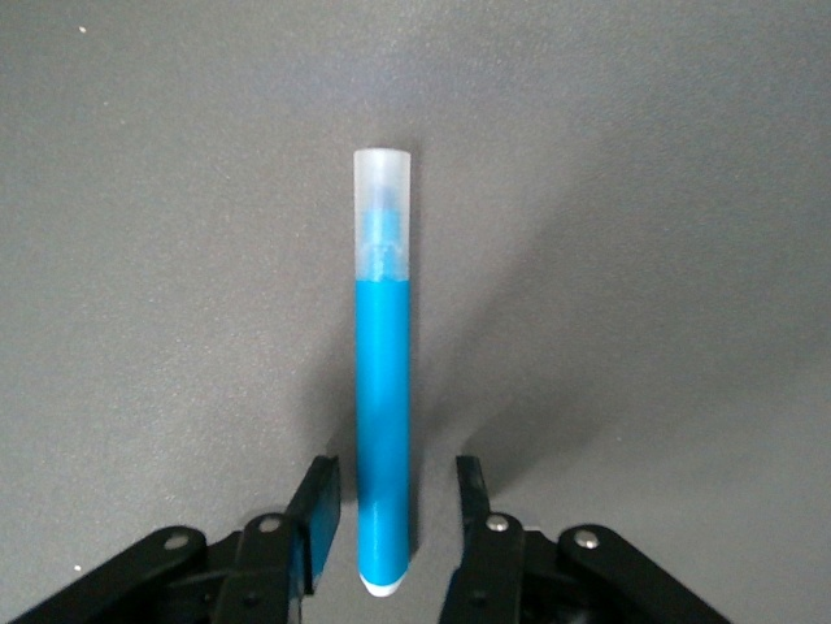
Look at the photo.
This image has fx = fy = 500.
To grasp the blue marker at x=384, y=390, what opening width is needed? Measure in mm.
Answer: 15 mm.
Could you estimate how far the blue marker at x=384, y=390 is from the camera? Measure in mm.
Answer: 142 mm.
